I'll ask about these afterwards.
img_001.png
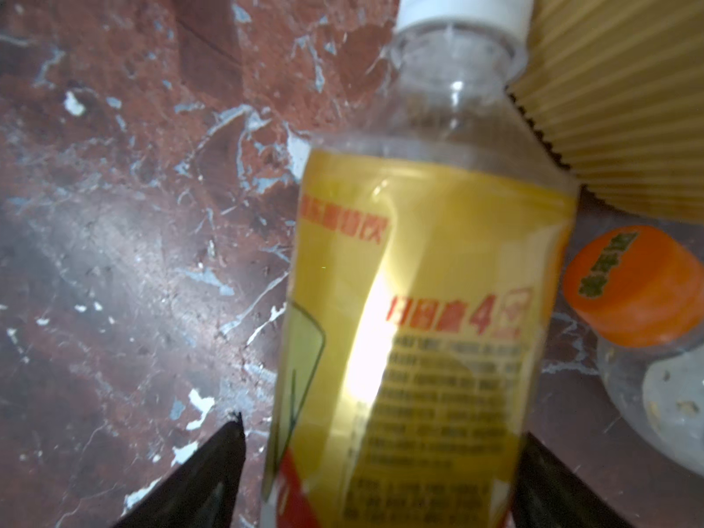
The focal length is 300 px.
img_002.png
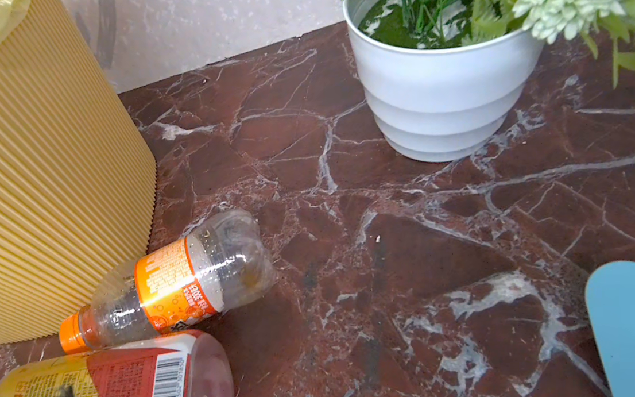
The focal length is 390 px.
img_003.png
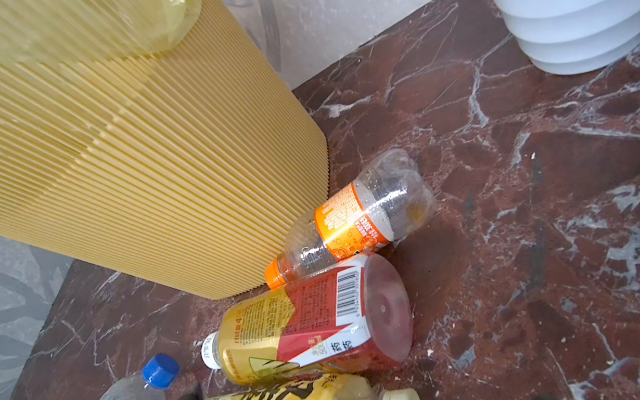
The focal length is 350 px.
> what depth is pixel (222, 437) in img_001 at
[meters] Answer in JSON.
{"result_m": 0.085}
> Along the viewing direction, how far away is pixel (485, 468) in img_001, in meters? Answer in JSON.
{"result_m": 0.057}
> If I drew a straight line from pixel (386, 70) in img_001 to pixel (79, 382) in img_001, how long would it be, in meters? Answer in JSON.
{"result_m": 0.157}
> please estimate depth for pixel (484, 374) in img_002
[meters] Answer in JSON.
{"result_m": 0.244}
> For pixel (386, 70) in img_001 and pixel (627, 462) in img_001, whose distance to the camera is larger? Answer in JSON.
{"result": "pixel (627, 462) in img_001"}
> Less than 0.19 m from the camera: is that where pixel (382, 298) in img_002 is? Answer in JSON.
{"result": false}
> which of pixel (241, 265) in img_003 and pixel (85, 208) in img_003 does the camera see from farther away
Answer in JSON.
{"result": "pixel (241, 265) in img_003"}
